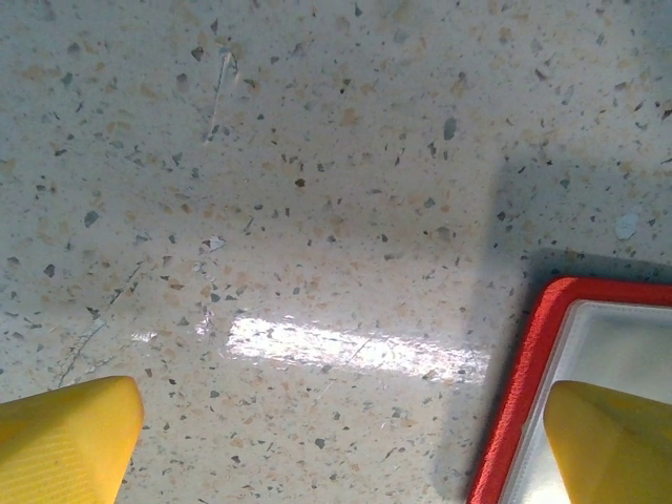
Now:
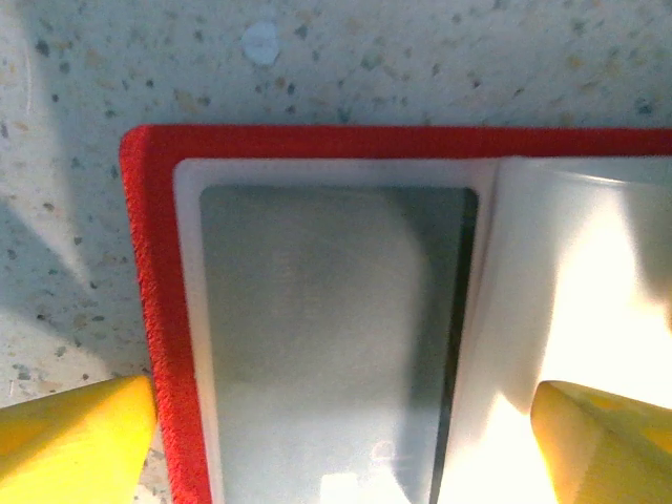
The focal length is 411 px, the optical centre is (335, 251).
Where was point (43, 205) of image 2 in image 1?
[459, 308]
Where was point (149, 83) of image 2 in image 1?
[553, 242]
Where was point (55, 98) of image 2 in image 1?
[495, 245]
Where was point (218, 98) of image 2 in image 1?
[589, 254]
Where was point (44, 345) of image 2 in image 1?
[418, 396]
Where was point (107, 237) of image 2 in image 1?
[489, 331]
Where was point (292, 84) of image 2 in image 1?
[634, 251]
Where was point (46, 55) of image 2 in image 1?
[501, 220]
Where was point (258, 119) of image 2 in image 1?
[607, 269]
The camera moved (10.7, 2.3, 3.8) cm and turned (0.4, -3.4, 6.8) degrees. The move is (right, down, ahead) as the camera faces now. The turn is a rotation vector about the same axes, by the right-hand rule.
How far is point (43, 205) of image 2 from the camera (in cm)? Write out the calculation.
In image 1: (459, 308)
Lens distortion: small
Corrected for the turn = (459, 308) rotated by (-0.4, 3.4, -6.8) degrees = (492, 295)
Parallax in x = 492 - 43 = 449 px
Pixels from centre = 492 - 335 = 157 px
Depth = (focal length * move right - pixels from centre * move ahead) / parallax = (411 * 10.7 - 157 * 3.8) / 449 = (4397.7 - 596.6) / 449 = 3801.1 / 449 = 8.5 cm
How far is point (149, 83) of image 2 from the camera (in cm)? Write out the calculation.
In image 1: (553, 242)
Lens distortion: small
Corrected for the turn = (553, 242) rotated by (-0.4, 3.4, -6.8) degrees = (583, 217)
Parallax in x = 583 - 149 = 434 px
Pixels from centre = 583 - 335 = 248 px
Depth = (focal length * move right - pixels from centre * move ahead) / parallax = (411 * 10.7 - 248 * 3.8) / 434 = (4397.7 - 942.4) / 434 = 3455.3 / 434 = 8.0 cm
